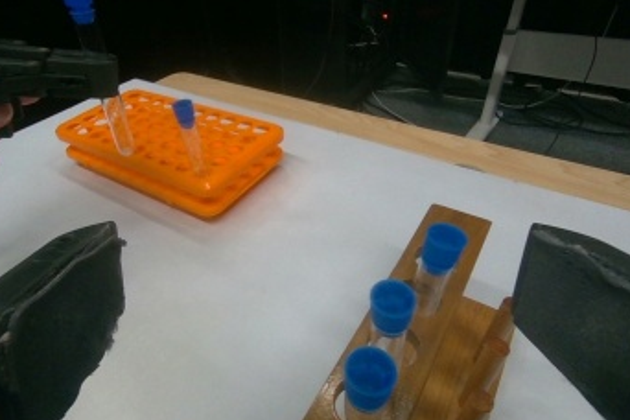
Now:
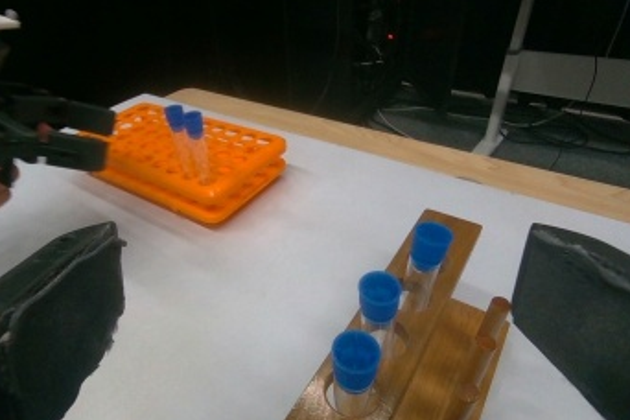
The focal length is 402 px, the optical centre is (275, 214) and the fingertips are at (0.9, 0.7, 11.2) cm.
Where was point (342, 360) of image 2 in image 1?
[355, 379]
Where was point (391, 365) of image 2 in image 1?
[403, 376]
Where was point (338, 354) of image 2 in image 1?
[350, 373]
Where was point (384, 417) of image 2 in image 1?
out of view
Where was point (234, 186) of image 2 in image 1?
[231, 178]
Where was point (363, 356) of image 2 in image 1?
[378, 375]
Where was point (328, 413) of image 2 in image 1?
out of view
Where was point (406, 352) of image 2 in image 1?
[417, 360]
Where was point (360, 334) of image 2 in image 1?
[374, 351]
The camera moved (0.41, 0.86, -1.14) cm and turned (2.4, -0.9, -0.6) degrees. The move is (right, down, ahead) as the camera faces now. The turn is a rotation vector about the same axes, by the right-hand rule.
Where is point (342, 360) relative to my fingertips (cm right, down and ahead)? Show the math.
In image 1: (355, 379)
Lens distortion: small
Without the rotation = (355, 379) rotated by (-2.4, 0.9, 0.6) degrees = (361, 400)
Parallax in y = 400 - 360 = 40 px
Pixels from centre = 400 - 214 = 186 px
Depth = (focal length * move down - pixels from centre * move ahead) / parallax = (402 * 0.86 - 186 * (-1.14)) / 40 = (345.72 - (-212.04)) / 40 = 557.76 / 40 = 13.9 cm
Right of the camera = (x - centre x) * depth / focal length = (342 - 275) * 13.9 / 402 = 2.3 cm
Down from the camera = (y - centre y) * depth / focal length = (360 - 214) * 13.9 / 402 = 5.0 cm
Offset = (right, down, depth) - fingertips = (2.3, 5.0, 13.9) - (0.9, 0.7, 11.2) = (1.4, 4.3, 2.7) cm
Between the fingers? no
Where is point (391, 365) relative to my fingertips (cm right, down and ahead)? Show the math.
In image 1: (403, 376)
Lens distortion: small
Without the rotation = (403, 376) rotated by (-2.4, 0.9, 0.6) degrees = (411, 398)
Parallax in y = 398 - 365 = 33 px
Pixels from centre = 398 - 214 = 184 px
Depth = (focal length * move down - pixels from centre * move ahead) / parallax = (402 * 0.86 - 184 * (-1.14)) / 33 = (345.72 - (-209.76)) / 33 = 555.48 / 33 = 16.8 cm
Right of the camera = (x - centre x) * depth / focal length = (391 - 275) * 16.8 / 402 = 4.8 cm
Down from the camera = (y - centre y) * depth / focal length = (365 - 214) * 16.8 / 402 = 6.3 cm
Offset = (right, down, depth) - fingertips = (4.8, 6.3, 16.8) - (0.9, 0.7, 11.2) = (3.9, 5.6, 5.6) cm
Between the fingers? no
